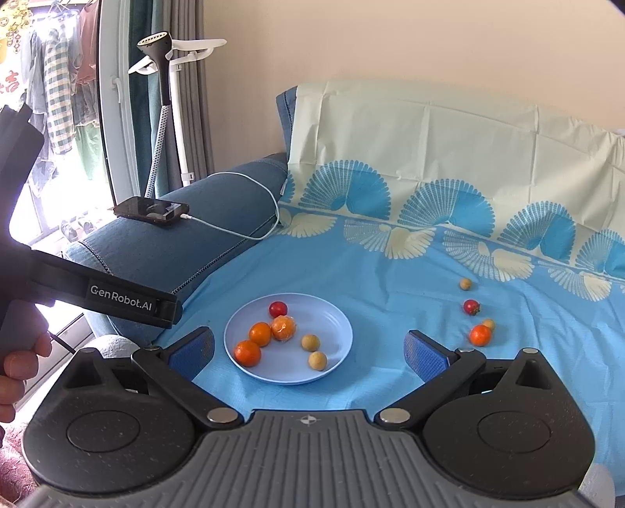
Q1. So how far away from us is the surface at 89,305 in this picture? No need to be exact.
A1. 5 inches

Q2. So how far away from us is the surface at 480,104 in this picture? No need to be exact.
A2. 24 inches

Q3. So how far away from us is the surface at 502,83 in this picture? No need to be exact.
A3. 23 inches

Q4. So how far away from us is the surface at 531,283 in this picture? No need to be exact.
A4. 22 inches

Q5. So how far away from us is the surface at 479,44 in this picture? No need to be exact.
A5. 22 inches

Q6. So how far away from us is the surface at 84,153 in this picture? No need to be exact.
A6. 64 inches

Q7. For the log: distance between the surface at 479,44 and the surface at 480,104? No need to be exact.
A7. 9 inches

Q8. Find the real distance, not the image one, between the surface at 502,83 and the surface at 531,283. No need to be exact.
A8. 23 inches

